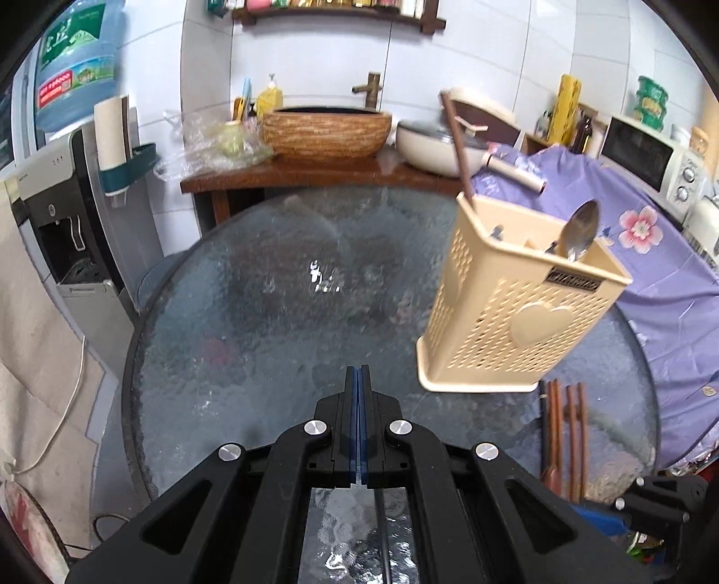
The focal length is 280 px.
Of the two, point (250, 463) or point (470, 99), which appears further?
point (470, 99)

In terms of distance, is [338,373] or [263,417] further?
[338,373]

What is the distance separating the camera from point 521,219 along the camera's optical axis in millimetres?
182

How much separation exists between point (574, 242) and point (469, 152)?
57.8cm

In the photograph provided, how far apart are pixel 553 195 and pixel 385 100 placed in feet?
2.322

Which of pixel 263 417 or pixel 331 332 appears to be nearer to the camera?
pixel 263 417

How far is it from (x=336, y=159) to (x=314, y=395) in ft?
2.085

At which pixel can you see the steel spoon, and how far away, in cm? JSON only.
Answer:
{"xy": [580, 232], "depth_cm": 16.6}

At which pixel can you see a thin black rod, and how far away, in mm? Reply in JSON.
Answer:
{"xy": [384, 530], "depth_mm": 147}

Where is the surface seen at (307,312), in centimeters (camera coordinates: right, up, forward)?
(-5.6, -1.1, 29.6)

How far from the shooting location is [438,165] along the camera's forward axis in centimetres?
66.2

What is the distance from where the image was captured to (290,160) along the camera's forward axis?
0.675 meters

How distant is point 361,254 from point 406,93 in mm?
899

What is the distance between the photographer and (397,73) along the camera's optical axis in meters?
0.781

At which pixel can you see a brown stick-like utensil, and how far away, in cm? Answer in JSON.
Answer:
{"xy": [459, 144], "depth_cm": 15.1}

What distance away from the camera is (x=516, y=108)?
85.9cm

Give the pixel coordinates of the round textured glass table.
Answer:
(270, 315)

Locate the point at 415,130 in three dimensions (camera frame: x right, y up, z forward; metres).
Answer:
(0.153, 0.464, 0.628)

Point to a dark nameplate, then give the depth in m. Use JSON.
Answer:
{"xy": [575, 282], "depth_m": 0.137}

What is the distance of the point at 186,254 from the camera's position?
0.351 m

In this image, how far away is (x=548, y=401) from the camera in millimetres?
225

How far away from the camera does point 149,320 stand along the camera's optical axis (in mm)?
258
